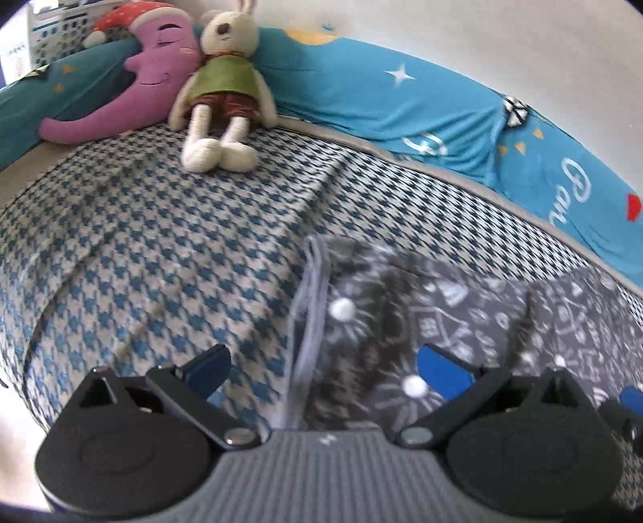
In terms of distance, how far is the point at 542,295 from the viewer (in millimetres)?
255

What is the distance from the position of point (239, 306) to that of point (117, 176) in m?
0.249

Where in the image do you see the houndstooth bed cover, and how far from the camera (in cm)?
[168,241], 26.1 cm

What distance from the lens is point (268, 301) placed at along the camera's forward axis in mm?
235

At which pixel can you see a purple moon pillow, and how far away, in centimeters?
[140, 81], 33.9 centimeters

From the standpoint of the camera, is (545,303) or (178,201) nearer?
(545,303)

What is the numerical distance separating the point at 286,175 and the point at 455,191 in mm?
254

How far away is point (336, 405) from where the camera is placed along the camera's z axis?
0.164 meters

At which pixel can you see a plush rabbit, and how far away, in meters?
(224, 81), 0.358 meters

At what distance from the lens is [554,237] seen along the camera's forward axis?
0.410 metres

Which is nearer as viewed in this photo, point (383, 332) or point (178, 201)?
point (383, 332)

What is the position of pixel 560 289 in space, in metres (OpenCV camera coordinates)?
(0.252, 0.015, 0.251)

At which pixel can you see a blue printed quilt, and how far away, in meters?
[442, 113], 0.406 meters

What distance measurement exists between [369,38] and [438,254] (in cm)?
43.6

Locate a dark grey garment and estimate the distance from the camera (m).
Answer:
(462,318), 0.228 m

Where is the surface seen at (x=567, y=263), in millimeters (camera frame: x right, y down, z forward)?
(386, -20, 366)

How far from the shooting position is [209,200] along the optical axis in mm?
312

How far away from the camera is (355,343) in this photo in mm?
191

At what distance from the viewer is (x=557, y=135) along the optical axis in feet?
1.180

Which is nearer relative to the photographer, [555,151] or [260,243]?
[260,243]

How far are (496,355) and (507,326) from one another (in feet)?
0.111

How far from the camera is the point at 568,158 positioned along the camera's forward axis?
364 mm
